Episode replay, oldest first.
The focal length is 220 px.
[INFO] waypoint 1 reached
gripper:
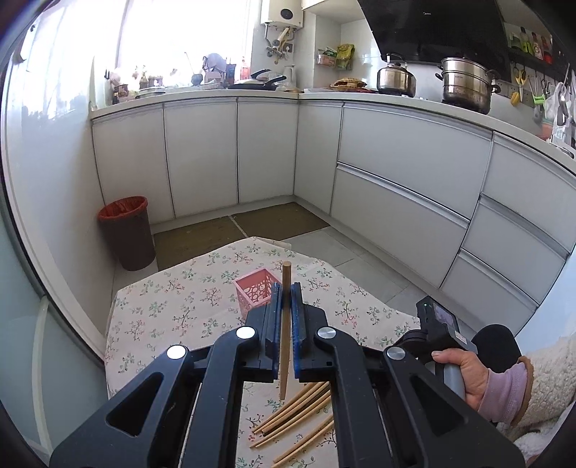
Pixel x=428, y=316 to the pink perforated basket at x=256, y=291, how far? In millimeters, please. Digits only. 323
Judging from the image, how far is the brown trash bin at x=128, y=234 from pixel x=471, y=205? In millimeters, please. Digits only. 1351
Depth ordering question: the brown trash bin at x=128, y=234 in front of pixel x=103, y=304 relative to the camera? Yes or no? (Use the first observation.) No.
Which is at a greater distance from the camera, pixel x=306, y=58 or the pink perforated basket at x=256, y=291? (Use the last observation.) pixel x=306, y=58
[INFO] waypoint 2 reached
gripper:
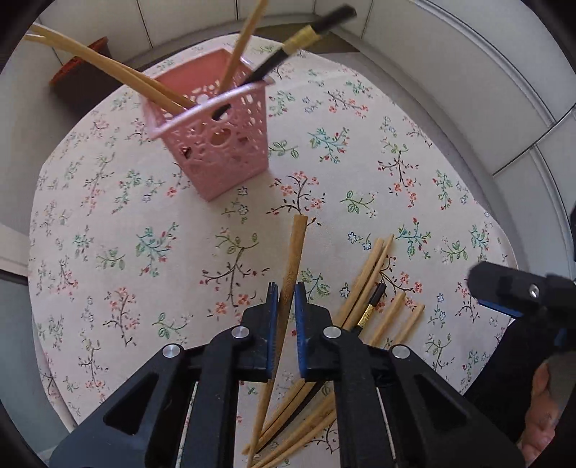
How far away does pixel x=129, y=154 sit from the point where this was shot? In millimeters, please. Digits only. 202
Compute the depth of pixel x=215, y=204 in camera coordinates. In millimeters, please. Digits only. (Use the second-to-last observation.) 1276
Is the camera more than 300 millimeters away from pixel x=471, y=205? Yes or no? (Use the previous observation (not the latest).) Yes.
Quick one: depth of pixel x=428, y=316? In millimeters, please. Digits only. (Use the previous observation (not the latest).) 252
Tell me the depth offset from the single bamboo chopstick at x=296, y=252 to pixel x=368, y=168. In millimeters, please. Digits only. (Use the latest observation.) 82
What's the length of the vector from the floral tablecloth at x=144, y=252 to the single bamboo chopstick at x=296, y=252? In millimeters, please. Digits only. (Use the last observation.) 145
